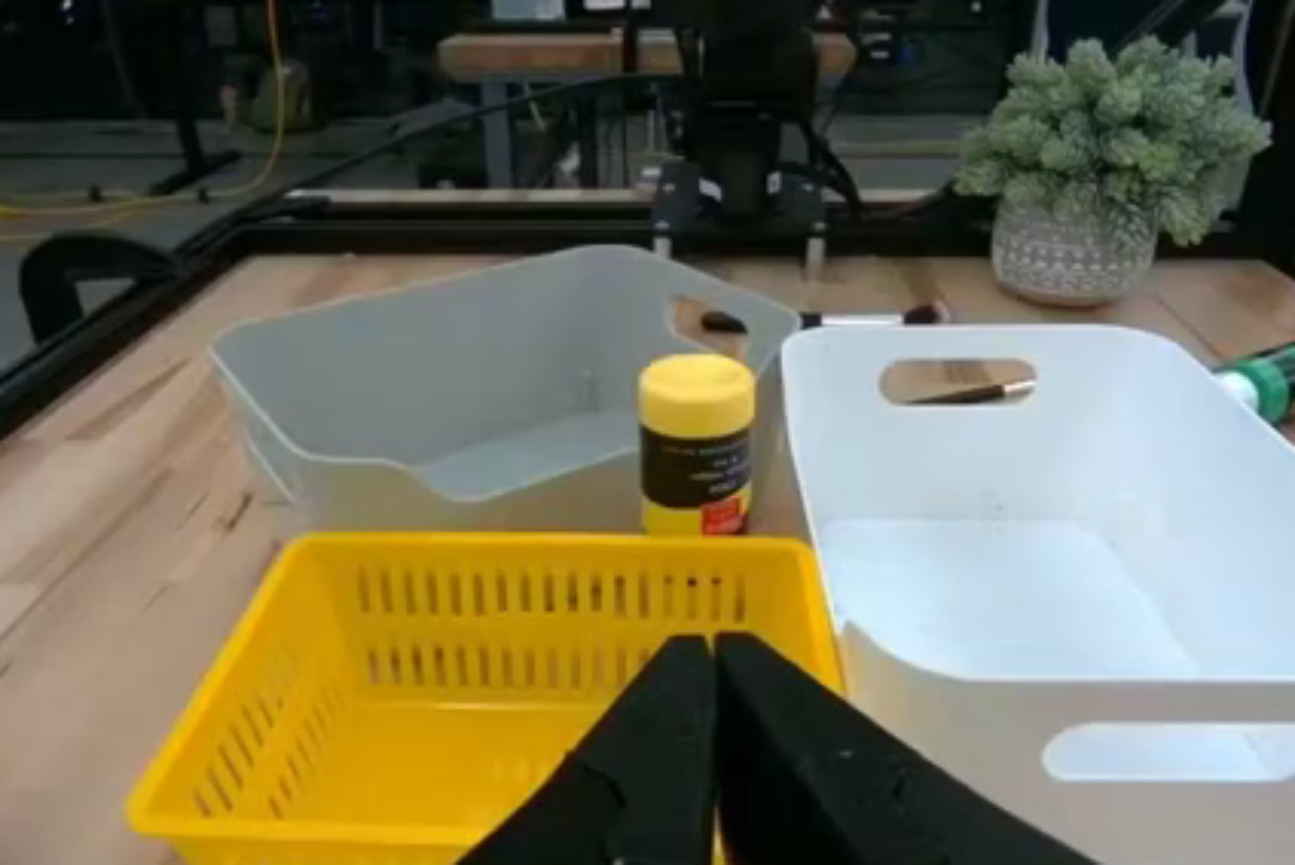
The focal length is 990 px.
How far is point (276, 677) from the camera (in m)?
0.265
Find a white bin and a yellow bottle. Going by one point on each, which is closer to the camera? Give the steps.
White bin: at (1159, 640), depth ≈ 33.0 cm
Yellow bottle: at (697, 389), depth ≈ 28.2 cm
Compare the depths: 28.2 < 33.0
Closer to the camera: yellow bottle
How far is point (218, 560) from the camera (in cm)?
38.9
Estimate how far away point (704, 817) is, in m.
0.066
